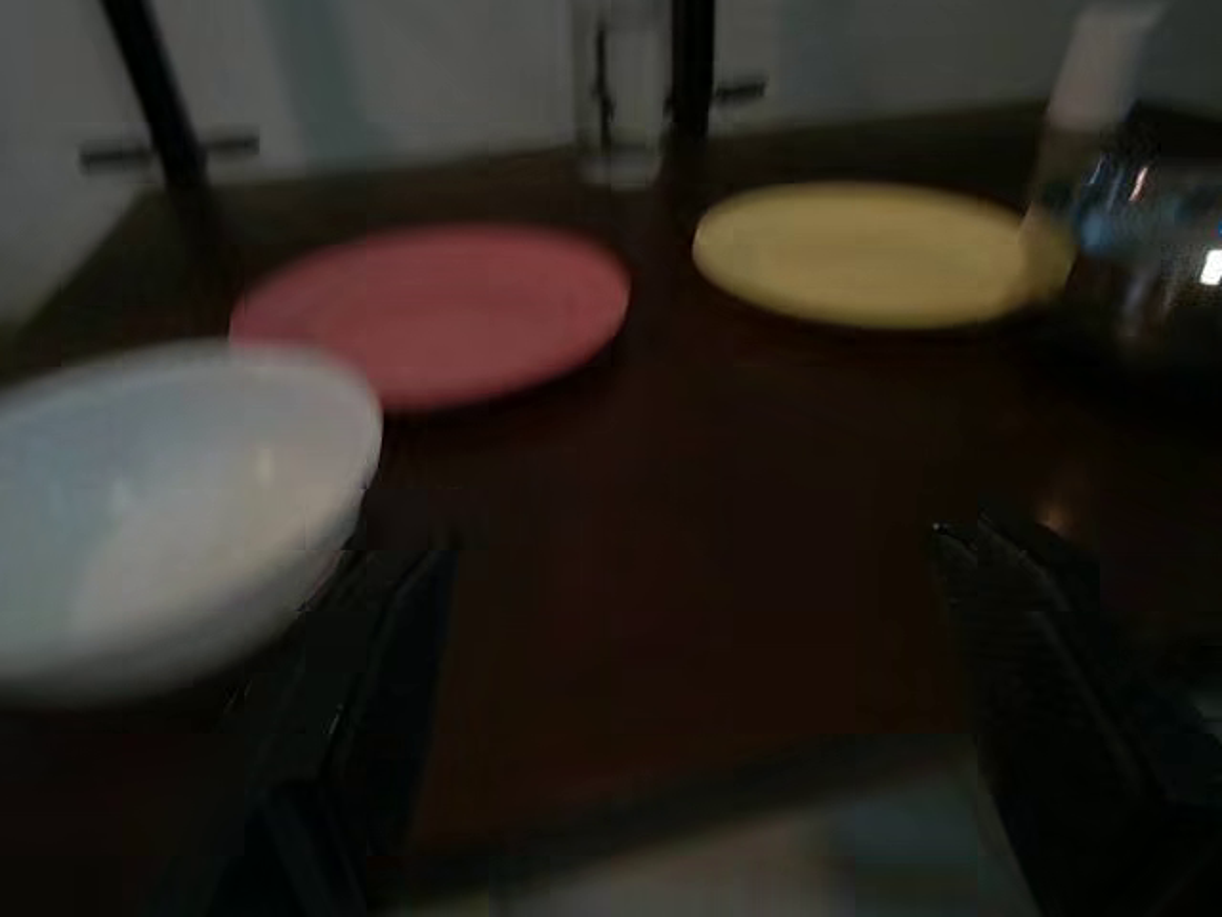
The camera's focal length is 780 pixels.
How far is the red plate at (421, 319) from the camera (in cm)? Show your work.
Actual size ≈ 19.6 cm
Edges: (251, 341), (626, 294)
Size in the image = √((626 - 251)² + (341 - 294)²) = 378 px
Distance from the camera = focal length · actual size / size in the image = 780 · 19.6 / 378 = 40.4 cm
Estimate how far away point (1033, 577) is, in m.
0.086
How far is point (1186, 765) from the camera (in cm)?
6.3
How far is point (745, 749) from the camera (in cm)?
21.0
